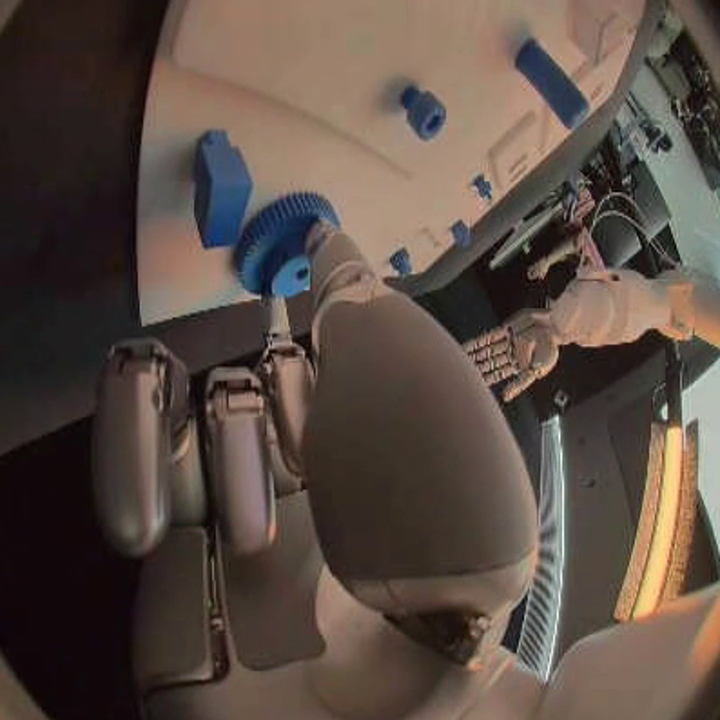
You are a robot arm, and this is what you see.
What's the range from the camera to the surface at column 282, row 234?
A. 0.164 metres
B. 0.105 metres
B.
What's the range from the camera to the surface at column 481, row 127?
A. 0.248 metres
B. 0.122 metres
B.
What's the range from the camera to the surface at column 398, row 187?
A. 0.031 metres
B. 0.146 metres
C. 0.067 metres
B.
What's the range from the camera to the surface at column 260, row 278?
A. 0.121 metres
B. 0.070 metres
A.
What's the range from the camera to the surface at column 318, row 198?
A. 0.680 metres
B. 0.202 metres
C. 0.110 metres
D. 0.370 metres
C.
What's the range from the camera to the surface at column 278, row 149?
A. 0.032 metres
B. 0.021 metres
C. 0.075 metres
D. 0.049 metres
C.
